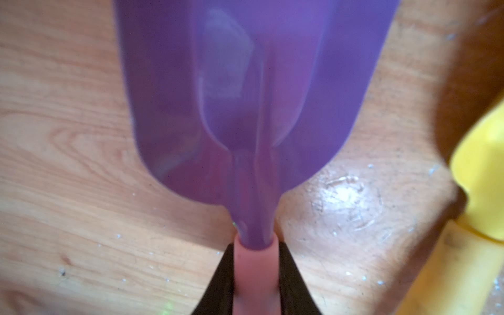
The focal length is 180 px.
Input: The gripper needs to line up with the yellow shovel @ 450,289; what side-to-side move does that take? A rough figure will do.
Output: 3 inches to the right
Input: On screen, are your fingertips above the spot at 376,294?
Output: yes
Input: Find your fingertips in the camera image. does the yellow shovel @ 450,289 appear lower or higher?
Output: lower
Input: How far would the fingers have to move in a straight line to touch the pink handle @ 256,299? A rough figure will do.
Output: 1 inch
